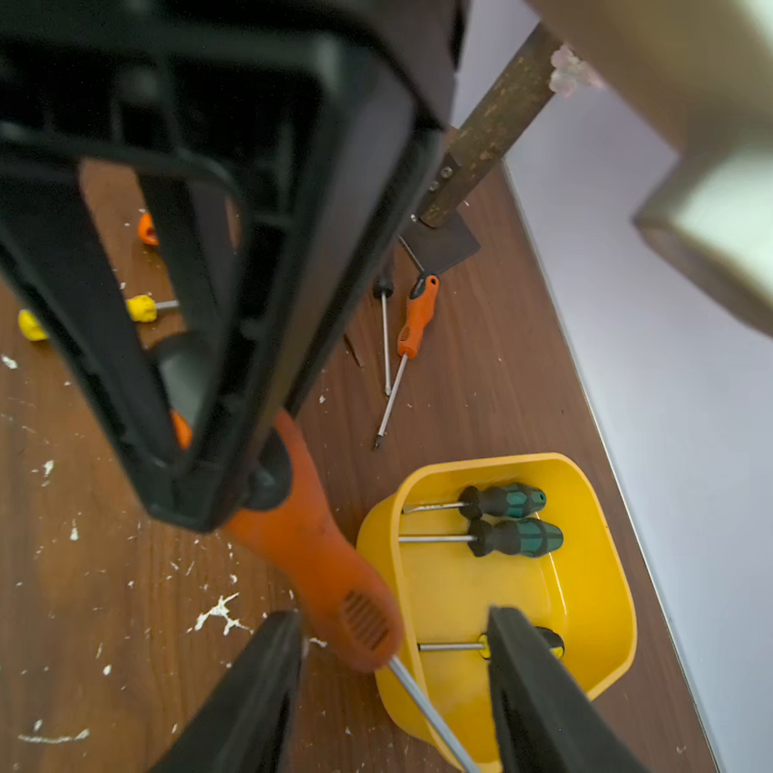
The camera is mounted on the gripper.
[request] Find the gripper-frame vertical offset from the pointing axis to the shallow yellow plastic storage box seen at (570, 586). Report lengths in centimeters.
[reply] 24.9 down
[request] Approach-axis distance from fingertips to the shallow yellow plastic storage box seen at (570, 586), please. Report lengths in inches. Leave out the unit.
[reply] 9.0
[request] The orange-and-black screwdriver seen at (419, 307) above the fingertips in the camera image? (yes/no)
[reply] yes
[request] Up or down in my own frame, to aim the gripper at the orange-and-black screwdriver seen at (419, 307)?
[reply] down
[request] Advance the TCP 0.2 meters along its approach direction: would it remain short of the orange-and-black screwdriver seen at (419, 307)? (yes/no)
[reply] yes
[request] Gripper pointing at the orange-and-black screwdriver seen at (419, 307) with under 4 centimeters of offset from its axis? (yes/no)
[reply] no
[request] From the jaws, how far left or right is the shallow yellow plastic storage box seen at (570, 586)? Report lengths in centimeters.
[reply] 17.3 to the right
